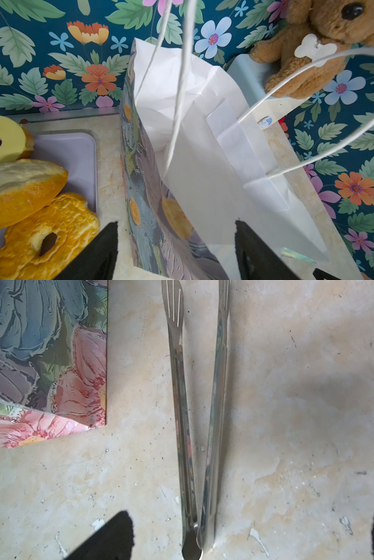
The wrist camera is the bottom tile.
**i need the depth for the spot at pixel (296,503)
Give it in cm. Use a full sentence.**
Relative to the camera, the spot at pixel (296,503) sits at a depth of 17.6 cm.

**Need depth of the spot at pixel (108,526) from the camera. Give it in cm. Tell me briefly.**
The depth of the spot at pixel (108,526) is 9.3 cm.

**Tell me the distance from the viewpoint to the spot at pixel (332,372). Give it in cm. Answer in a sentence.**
The distance from the camera to the spot at pixel (332,372) comes out to 17.3 cm.

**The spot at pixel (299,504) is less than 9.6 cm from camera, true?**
No

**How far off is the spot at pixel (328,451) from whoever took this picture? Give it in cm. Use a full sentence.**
From the lens, the spot at pixel (328,451) is about 16.8 cm away.

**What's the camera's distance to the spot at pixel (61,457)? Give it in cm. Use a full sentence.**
From the viewpoint of this photo, the spot at pixel (61,457) is 29.4 cm away.

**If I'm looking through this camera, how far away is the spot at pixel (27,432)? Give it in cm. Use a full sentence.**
By my estimate, the spot at pixel (27,432) is 26.6 cm from the camera.

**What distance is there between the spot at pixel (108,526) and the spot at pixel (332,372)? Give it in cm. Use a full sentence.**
The direct distance between the spot at pixel (108,526) and the spot at pixel (332,372) works out to 17.5 cm.

